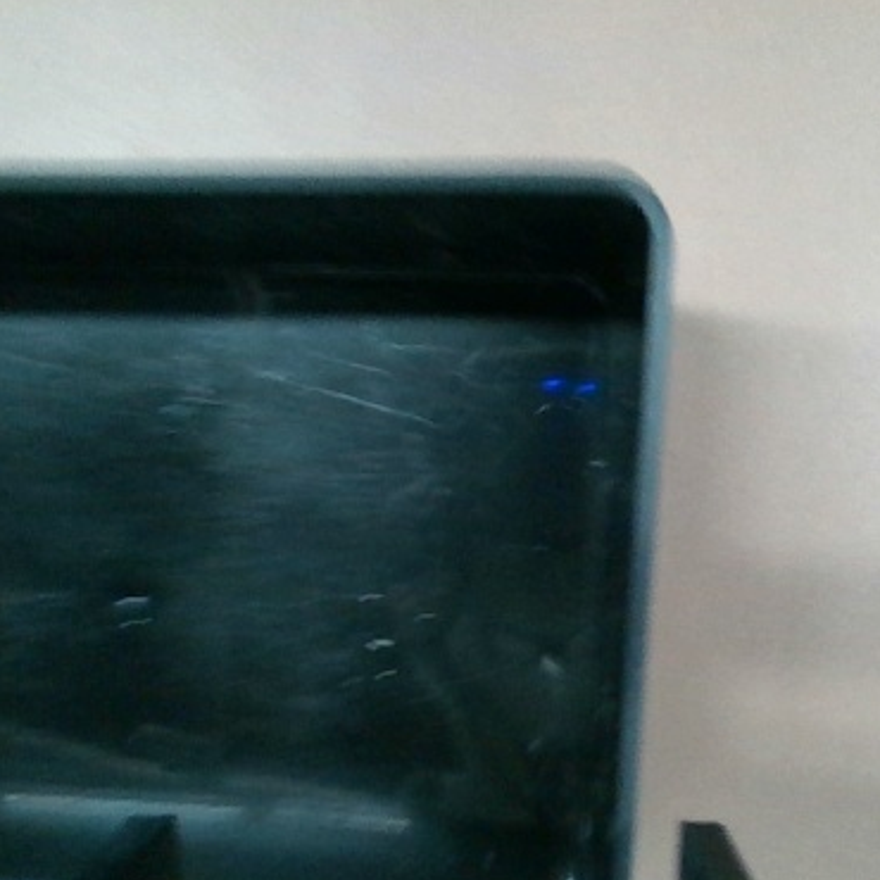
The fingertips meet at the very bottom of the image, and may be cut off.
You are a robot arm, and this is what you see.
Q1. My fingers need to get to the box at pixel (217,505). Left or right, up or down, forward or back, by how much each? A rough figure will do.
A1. Left 8 cm, up 5 cm, forward 13 cm

